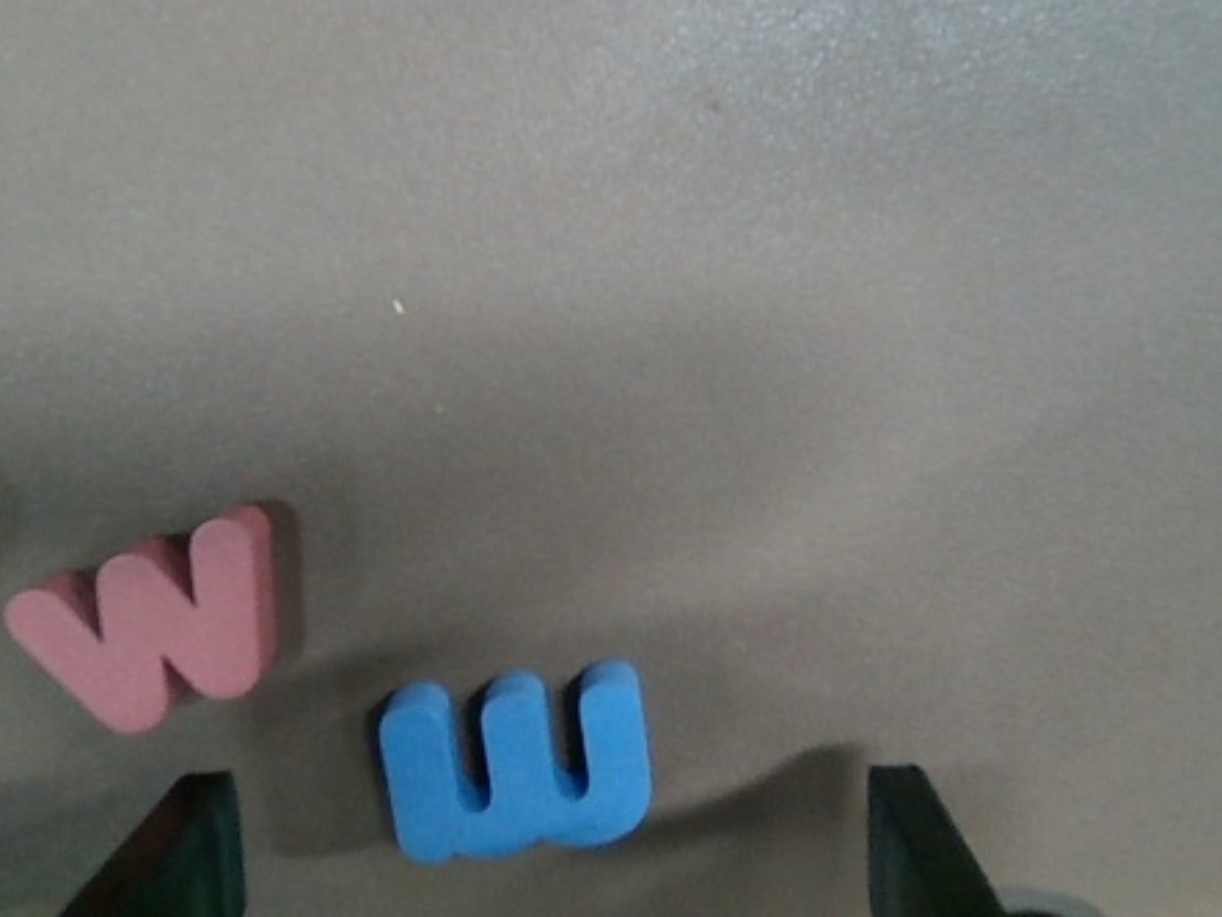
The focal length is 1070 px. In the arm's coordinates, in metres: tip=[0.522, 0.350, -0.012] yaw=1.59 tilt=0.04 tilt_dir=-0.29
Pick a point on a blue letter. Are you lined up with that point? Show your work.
Blue letter: pixel (513, 758)
Where the gripper would land: (557, 783)
Gap right in the picture ~ -0.005 m
Gap up in the picture ~ 0.012 m
Picture right, in the arm's axes = (cos(yaw), sin(yaw)) = (cos(1.59), sin(1.59)) = (-0.019, 1.000)
Picture up, in the arm's axes = (-sin(yaw), cos(yaw)) = (-1.000, -0.019)
Move = gap right * picture right + gap up * picture up = -0.005 * (-0.019, 1.000) + 0.012 * (-1.000, -0.019) = (-0.012, -0.005) m
New position = tip + move = (0.522, 0.350) + (-0.012, -0.005) = (0.510, 0.345) m
Length of the move = sqrt((-0.012)**2 + (-0.005)**2) = 0.013 m
Lined up (within 0.02 m)? 0.013 < 0.02, so yes
